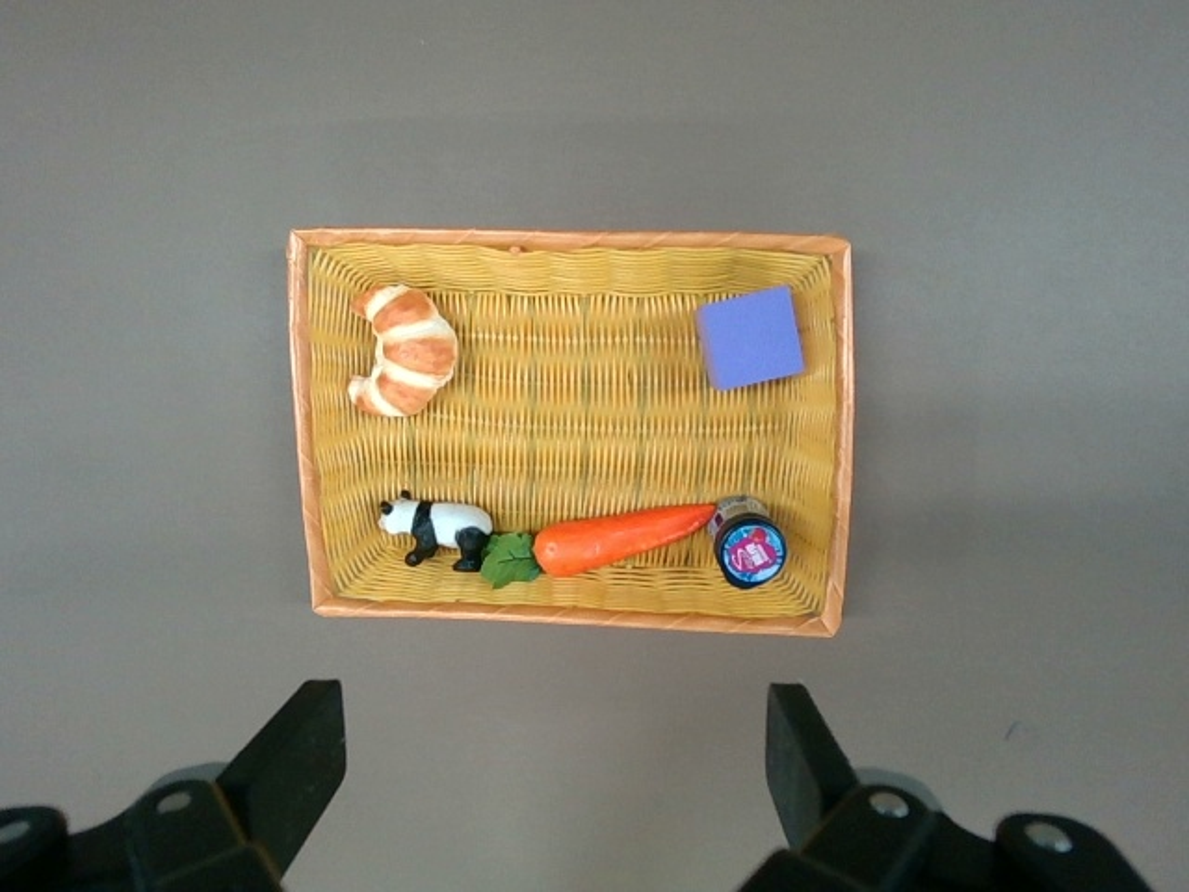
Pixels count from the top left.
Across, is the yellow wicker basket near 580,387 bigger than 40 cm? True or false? False
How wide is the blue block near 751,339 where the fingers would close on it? 6.4 cm
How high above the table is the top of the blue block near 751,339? 6.9 cm
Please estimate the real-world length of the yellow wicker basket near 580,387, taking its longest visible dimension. 39.5 cm
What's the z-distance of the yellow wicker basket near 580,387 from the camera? 56.9 cm
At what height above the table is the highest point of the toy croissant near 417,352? 5.3 cm
